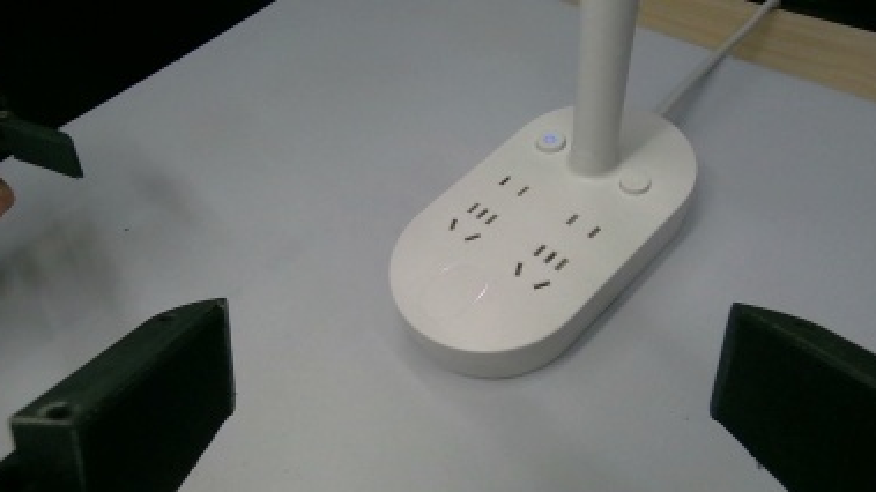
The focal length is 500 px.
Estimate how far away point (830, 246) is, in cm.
24.0
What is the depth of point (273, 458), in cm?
24.2
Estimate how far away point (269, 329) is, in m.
0.285
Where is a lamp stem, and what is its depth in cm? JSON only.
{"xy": [602, 82], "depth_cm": 21.2}
